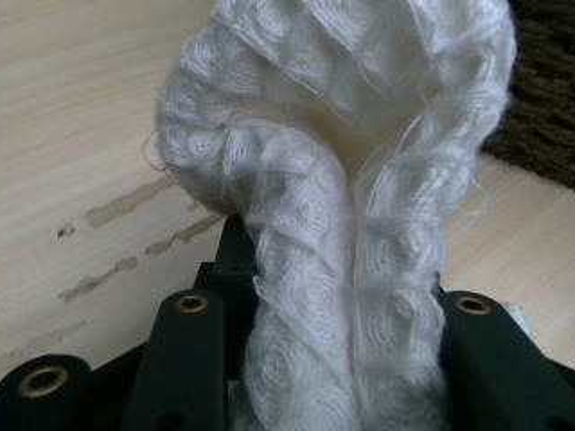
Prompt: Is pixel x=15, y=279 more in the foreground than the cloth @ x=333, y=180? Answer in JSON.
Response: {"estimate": false}

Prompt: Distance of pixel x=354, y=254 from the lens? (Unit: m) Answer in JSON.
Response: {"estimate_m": 0.075}

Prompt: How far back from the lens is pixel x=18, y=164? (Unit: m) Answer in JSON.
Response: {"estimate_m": 0.153}

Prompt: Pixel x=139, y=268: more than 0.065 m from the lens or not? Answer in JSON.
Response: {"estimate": true}

